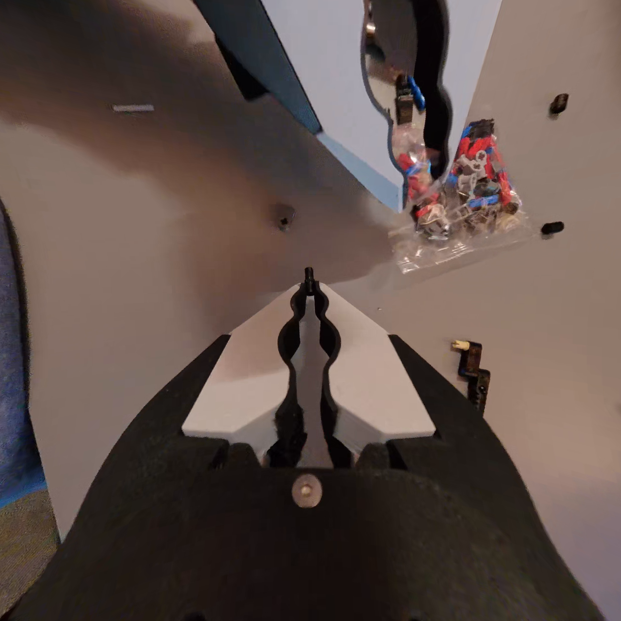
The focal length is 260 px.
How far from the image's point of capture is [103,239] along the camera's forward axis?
163mm

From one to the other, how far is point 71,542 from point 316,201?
172 millimetres

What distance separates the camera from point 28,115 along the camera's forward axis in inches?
6.37

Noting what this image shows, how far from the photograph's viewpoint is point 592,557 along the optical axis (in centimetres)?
17.2

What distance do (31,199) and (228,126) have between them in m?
0.13

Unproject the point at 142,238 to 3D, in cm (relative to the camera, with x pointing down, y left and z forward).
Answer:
(-4.5, 10.6, 16.4)

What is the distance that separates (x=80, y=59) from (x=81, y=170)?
0.07m

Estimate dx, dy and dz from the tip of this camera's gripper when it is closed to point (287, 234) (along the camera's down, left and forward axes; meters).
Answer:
(-0.034, 0.016, 0.015)

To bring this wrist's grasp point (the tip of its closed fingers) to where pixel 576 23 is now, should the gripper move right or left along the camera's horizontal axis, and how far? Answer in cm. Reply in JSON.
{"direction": "right", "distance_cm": 18.0}

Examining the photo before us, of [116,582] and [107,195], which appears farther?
[107,195]

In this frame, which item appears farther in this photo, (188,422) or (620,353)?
(620,353)

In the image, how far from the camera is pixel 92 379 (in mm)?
161

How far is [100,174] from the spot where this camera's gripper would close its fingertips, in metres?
0.15

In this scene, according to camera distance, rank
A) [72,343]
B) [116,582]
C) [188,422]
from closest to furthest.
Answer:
[116,582] < [188,422] < [72,343]

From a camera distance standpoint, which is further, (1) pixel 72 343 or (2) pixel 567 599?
(1) pixel 72 343

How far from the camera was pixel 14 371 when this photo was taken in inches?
5.90

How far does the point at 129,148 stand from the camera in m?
0.16

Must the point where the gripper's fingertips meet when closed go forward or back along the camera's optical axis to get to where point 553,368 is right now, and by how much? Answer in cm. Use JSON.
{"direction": "forward", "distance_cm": 2.0}

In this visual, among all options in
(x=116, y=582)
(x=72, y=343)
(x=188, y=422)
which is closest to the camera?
(x=116, y=582)

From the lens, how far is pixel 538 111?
6.89 inches

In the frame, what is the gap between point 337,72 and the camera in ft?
0.27

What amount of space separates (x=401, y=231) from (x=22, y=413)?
25.8 centimetres

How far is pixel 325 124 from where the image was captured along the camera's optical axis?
0.09 m

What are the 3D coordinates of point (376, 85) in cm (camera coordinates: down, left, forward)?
(-14.8, -4.4, 17.1)

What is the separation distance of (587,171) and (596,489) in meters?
0.21

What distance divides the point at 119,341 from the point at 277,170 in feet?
0.48

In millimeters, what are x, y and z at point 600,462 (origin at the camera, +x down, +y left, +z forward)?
(101, -192, 173)
